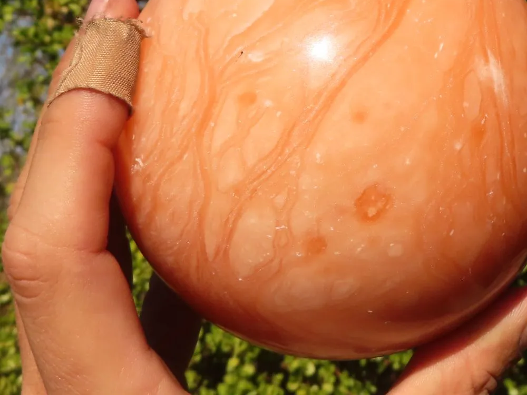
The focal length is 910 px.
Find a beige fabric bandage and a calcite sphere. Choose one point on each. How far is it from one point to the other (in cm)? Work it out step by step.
Beige fabric bandage: pixel (104, 59), depth: about 21.1 cm
Calcite sphere: pixel (339, 131), depth: about 19.4 cm
Gap in the image plane: about 5.7 cm
Depth gap = 21.1 - 19.4 = 1.7 cm
Total distance = sqrt(gap in the image plane^2 + depth gap^2) = sqrt(5.7^2 + 1.7^2) = 5.9 cm
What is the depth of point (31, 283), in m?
0.205
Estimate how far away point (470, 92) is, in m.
0.201
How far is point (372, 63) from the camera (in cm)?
19.7
